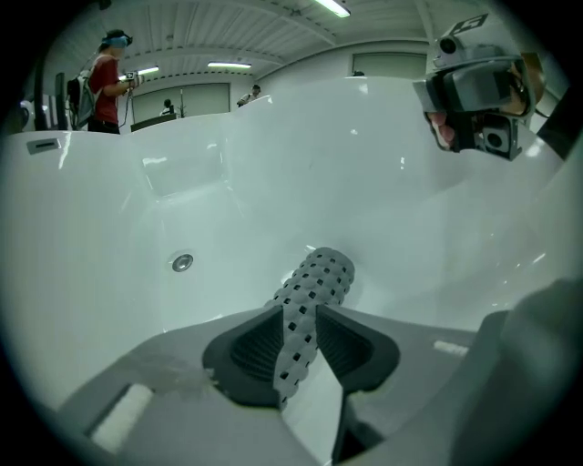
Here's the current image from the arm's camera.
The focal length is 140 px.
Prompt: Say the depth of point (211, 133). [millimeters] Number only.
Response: 613

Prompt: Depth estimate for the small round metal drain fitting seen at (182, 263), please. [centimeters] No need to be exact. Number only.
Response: 32

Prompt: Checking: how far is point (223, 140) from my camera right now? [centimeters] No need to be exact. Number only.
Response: 66

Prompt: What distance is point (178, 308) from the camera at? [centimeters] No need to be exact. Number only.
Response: 23

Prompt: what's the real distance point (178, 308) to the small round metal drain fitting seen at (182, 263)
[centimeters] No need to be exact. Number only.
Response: 13

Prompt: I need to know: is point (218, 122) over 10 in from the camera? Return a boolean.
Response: true

